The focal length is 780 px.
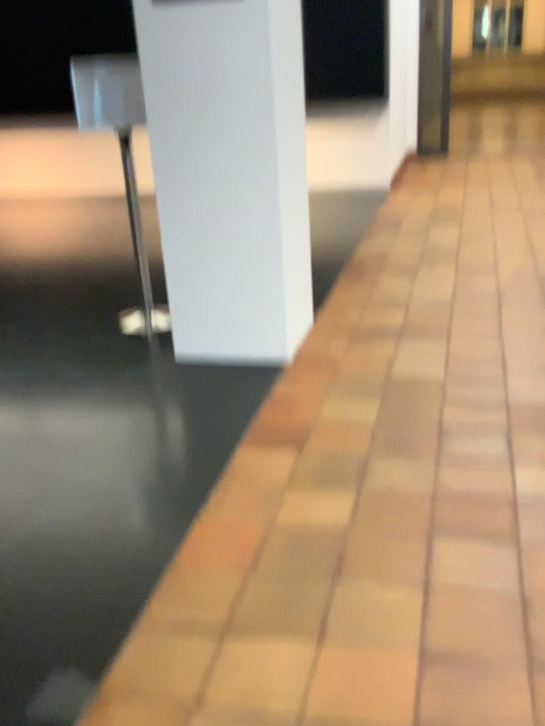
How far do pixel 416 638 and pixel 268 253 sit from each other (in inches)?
78.9

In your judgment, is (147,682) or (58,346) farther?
(58,346)

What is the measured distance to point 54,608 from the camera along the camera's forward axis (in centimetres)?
222

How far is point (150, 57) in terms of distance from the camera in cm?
335

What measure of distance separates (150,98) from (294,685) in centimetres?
252

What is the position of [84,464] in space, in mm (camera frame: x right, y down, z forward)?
(-745, 401, 3102)

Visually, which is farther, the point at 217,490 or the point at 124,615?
the point at 217,490

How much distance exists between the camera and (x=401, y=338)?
13.9 feet

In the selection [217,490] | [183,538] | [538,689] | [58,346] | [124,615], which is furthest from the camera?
[58,346]

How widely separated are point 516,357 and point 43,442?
2.28 metres

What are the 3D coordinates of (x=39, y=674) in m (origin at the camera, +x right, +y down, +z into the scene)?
(-0.59, 0.79, 1.97)

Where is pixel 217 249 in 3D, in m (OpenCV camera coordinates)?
(-0.25, -0.52, 3.60)

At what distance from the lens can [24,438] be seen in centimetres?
338

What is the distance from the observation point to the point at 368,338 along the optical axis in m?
4.25

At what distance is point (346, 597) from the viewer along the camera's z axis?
7.12ft

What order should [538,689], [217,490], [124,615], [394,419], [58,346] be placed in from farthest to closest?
1. [58,346]
2. [394,419]
3. [217,490]
4. [124,615]
5. [538,689]

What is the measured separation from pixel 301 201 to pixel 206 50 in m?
1.03

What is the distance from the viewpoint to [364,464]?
2.92 m

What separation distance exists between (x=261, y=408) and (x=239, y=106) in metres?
1.30

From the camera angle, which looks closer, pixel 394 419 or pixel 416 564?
pixel 416 564

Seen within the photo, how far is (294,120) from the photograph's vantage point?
3.82m

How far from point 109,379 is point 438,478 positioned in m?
1.91

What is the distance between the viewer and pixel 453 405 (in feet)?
11.1
